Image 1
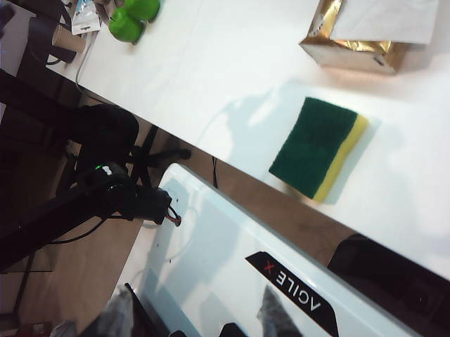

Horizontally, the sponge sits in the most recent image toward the right.
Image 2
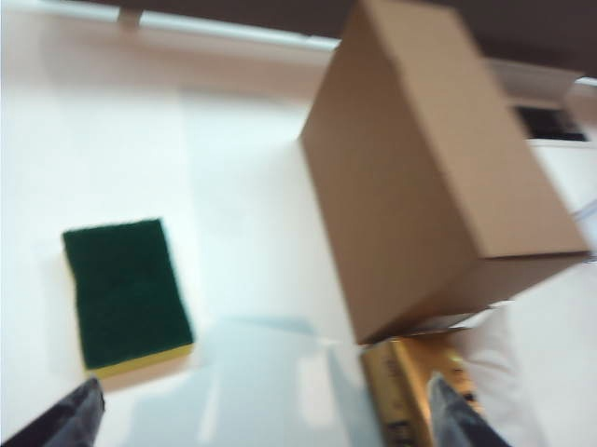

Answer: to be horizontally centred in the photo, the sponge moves right.
